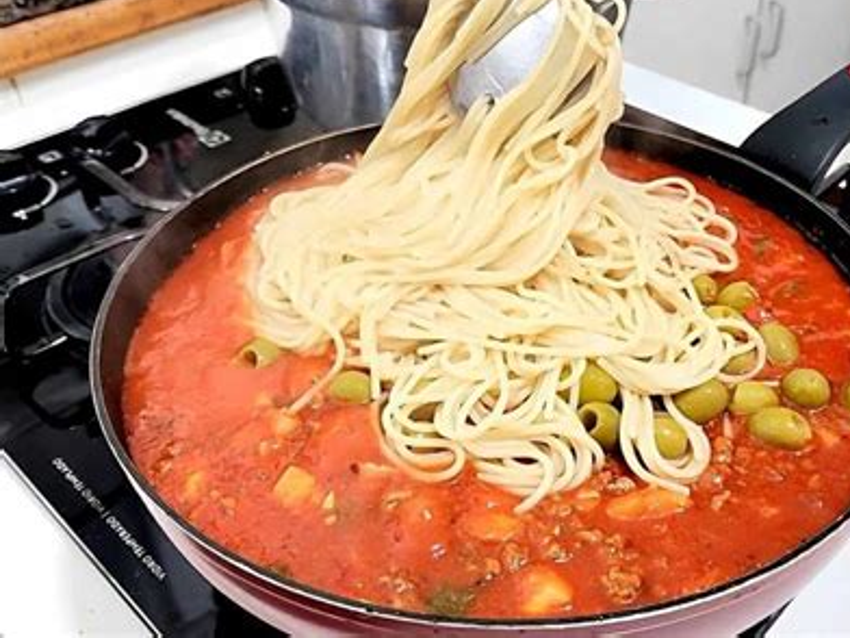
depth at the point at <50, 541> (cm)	63
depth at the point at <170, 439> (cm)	62
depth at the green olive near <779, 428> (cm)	62
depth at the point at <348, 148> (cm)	76
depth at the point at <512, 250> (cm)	68
